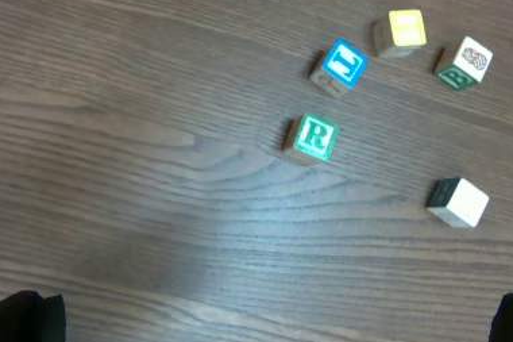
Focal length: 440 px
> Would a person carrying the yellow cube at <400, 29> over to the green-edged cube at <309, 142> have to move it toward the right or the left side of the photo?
Left
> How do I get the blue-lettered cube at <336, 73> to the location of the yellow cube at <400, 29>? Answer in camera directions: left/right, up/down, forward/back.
5.6 centimetres to the right, 4.1 centimetres up, 1.7 centimetres forward
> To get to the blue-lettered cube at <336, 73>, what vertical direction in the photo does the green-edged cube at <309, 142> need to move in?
Up
